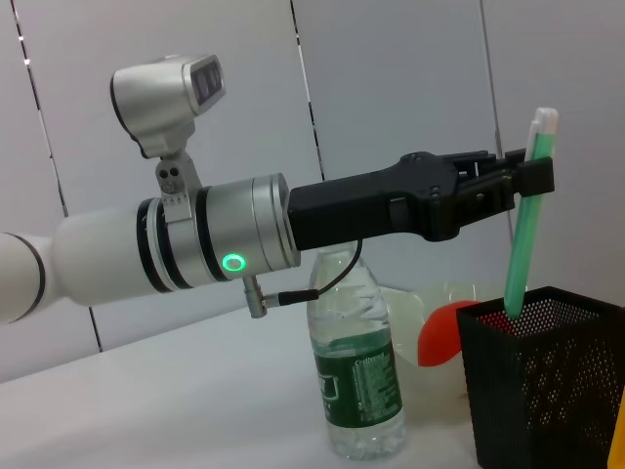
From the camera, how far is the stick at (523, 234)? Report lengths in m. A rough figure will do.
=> ~0.37m.
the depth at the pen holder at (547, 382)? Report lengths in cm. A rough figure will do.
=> ~33cm.
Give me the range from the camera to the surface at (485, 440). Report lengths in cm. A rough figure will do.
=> ~38cm.
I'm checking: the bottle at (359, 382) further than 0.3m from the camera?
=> Yes.
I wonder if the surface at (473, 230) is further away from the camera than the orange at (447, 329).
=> Yes.
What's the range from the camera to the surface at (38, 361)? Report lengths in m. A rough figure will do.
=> ~0.82m.
